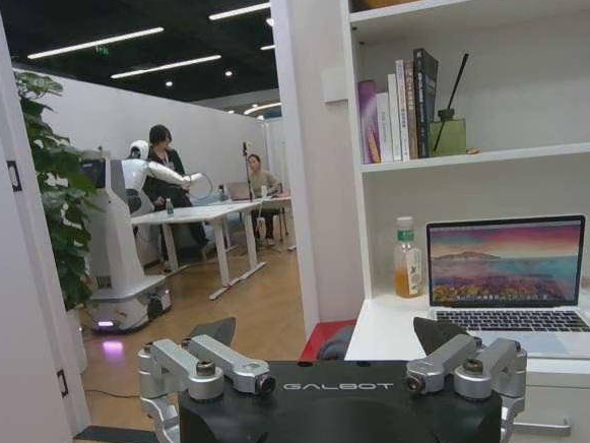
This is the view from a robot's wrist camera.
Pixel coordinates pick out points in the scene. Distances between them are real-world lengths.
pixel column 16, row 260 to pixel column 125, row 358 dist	4 feet
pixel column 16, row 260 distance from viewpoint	5 feet
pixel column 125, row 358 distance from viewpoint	8 feet
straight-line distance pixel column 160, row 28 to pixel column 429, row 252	21 feet
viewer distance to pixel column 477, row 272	3 feet
